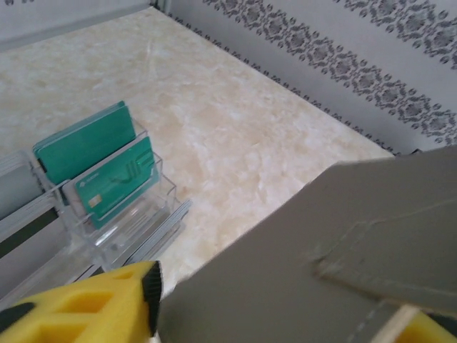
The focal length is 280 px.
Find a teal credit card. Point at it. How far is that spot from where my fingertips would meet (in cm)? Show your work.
Where the fingertips would meet: at (226, 276), depth ≈ 9.4 cm
Teal credit card: at (110, 187), depth ≈ 24.9 cm
Ahead = object depth - fingertip depth = 24.9 - 9.4 = 15.5 cm
Right of the fingertips ≈ -10.1 cm
Down from the fingertips ≈ -2.2 cm
Straight-line distance = sqrt(ahead^2 + right^2 + down^2) = sqrt(15.5^2 + (-10.1)^2 + (-2.2)^2) = 18.6 cm
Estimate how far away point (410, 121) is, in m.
0.62
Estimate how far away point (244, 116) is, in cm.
50.9
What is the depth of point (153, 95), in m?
0.46
